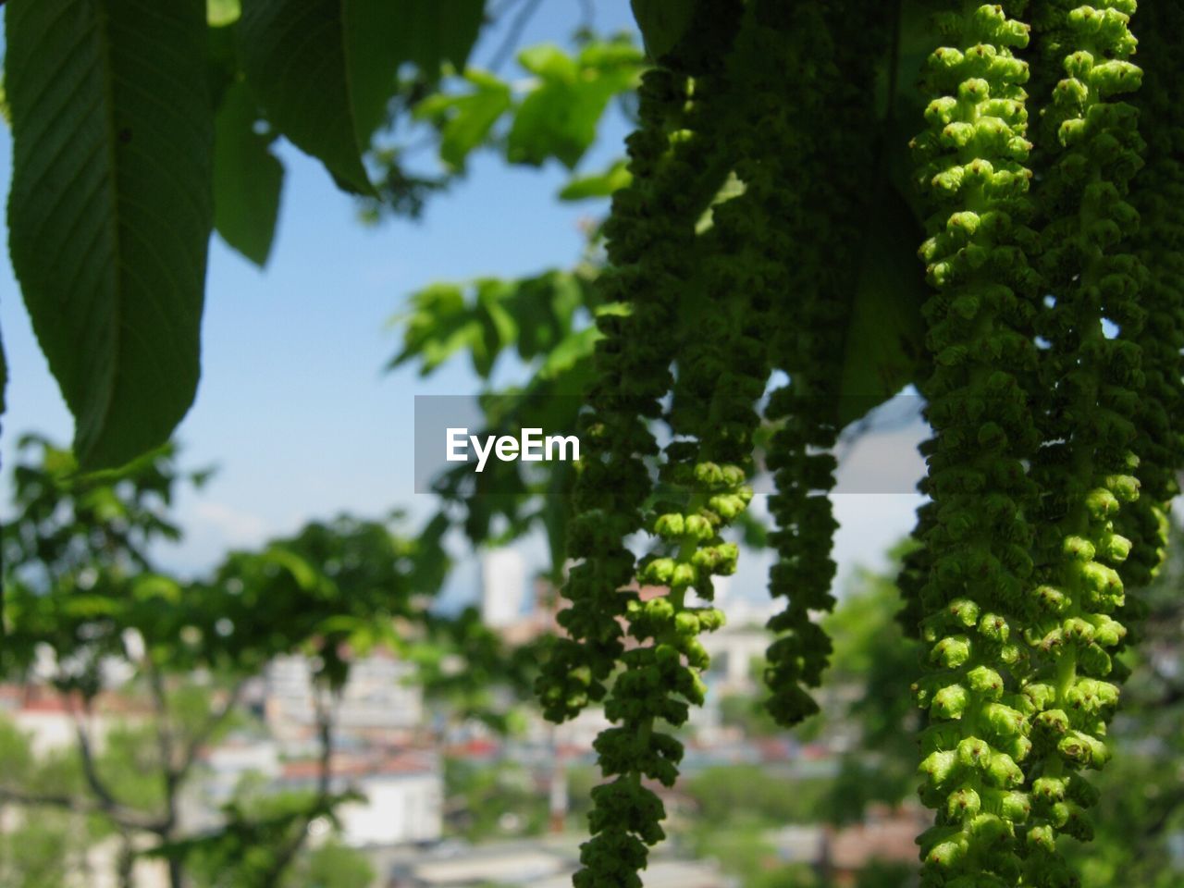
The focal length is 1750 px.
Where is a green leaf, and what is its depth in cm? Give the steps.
Position in the image: (883, 311)
Opposite edges: (859, 417), (900, 197)
Apparent span = sqrt((900 - 859)^2 + (417 - 197)^2) = 224 px
Actual span ≈ 8.3 cm
Depth = focal length * actual span / apparent span = 1750 * 8.3 / 224 = 64.8 cm
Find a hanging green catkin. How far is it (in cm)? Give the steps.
Position in the image: (628, 379)
Opposite edges: (571, 715), (680, 71)
Apparent span = sqrt((680 - 571)^2 + (715 - 71)^2) = 653 px
Actual span ≈ 22.9 cm
Depth = focal length * actual span / apparent span = 1750 * 22.9 / 653 = 61.4 cm
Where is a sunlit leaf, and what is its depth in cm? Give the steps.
Position in the image: (245, 178)
Opposite edges: (236, 85), (254, 263)
Apparent span = sqrt((254 - 236)^2 + (263 - 85)^2) = 179 px
Actual span ≈ 7.2 cm
Depth = focal length * actual span / apparent span = 1750 * 7.2 / 179 = 70.4 cm
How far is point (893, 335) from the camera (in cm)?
64.5
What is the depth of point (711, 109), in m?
0.63
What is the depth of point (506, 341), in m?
1.00
